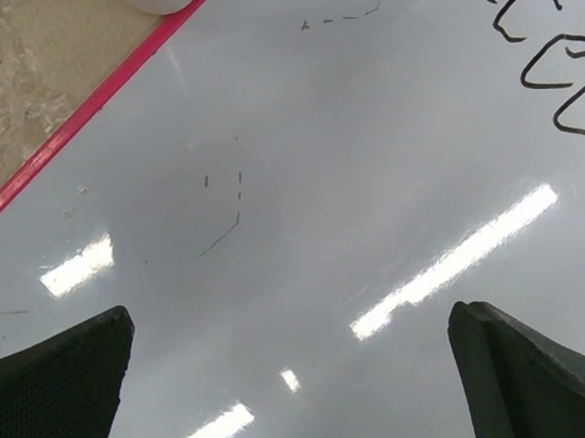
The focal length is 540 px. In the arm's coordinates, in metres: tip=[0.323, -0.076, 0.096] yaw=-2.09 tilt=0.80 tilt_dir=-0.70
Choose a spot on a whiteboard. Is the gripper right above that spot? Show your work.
Whiteboard: pixel (393, 143)
Where the gripper would land: (274, 269)
Offset right in the image ~ 0.052 m
Offset up in the image ~ 0.054 m
Image right, in the arm's axes = (cos(yaw), sin(yaw)) = (cos(-2.09), sin(-2.09)) = (-0.496, -0.868)
Image up, in the arm's axes = (-sin(yaw), cos(yaw)) = (0.868, -0.496)
Move = offset right * image right + offset up * image up = 0.052 * (-0.496, -0.868) + 0.054 * (0.868, -0.496) = (0.021, -0.072) m
Goal = tip + move = (0.323, -0.076) + (0.021, -0.072) = (0.344, -0.148) m
Length of the move = sqrt(0.021**2 + (-0.072)**2) = 0.075 m
Lined up (within 0.02 m)? 0.075 >= 0.02, so no
